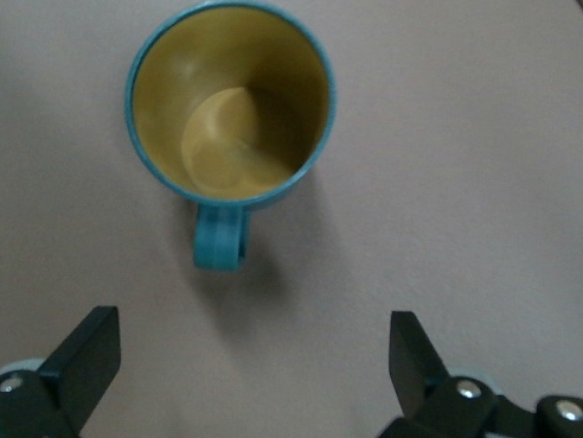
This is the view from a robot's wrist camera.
- Estimate how far from the lens the mug is.
(a) 126.4 cm (b) 12.7 cm (c) 58.8 cm (d) 27.4 cm
- (d)
- Identify whether the end effector should move up or down in the wrist image to point at the mug.
(a) up (b) down
- (a)
- Which way is the mug from the fingertips, left or right, and how far?
(a) right 2.1 cm (b) left 2.1 cm
- (b)
